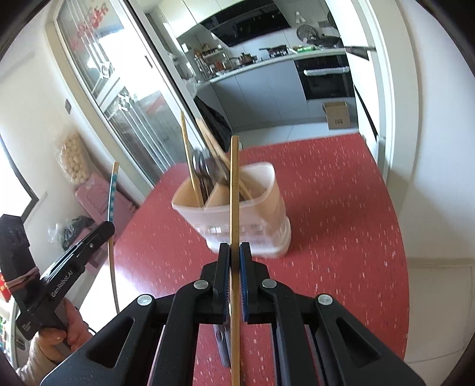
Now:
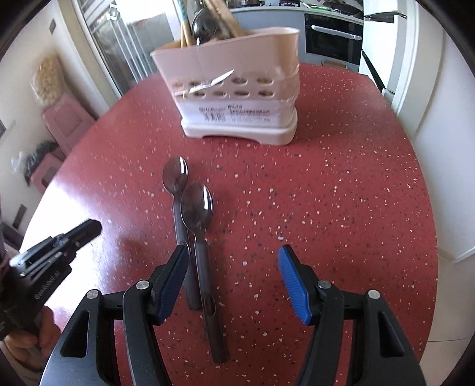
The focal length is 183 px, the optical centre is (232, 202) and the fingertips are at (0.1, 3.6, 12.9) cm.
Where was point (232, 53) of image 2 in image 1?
[229, 215]
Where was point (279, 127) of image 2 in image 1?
[275, 246]
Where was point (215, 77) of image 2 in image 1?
[222, 225]
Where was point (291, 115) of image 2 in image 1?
[283, 234]
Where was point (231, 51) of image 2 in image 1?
[228, 214]
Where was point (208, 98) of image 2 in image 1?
[221, 235]
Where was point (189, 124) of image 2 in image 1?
[212, 245]
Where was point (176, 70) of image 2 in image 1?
[194, 219]
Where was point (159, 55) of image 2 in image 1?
[180, 210]
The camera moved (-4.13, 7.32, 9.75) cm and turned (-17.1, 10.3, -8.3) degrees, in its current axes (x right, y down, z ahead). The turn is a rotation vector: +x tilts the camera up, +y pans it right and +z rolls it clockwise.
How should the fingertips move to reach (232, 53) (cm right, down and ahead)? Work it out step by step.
In image 1: (229, 215)
Lens distortion: too large to triangulate
Depth: about 11.7 cm
Right of the camera: about 0.0 cm
Down from the camera: about -12.7 cm
Offset = (right, down, depth) - fingertips = (0.0, -12.7, 11.7) - (0.1, 3.6, 12.9) = (-0.1, -16.3, -1.2) cm
If I closed now, would that point be between the fingertips? no
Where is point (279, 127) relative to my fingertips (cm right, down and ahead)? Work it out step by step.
In image 1: (275, 246)
Lens distortion: too large to triangulate
Depth: about 18.5 cm
Right of the camera: about 5.1 cm
Down from the camera: about -8.2 cm
Offset = (right, down, depth) - fingertips = (5.1, -8.2, 18.5) - (0.1, 3.6, 12.9) = (5.0, -11.8, 5.6) cm
If I closed now, would that point be between the fingertips? no
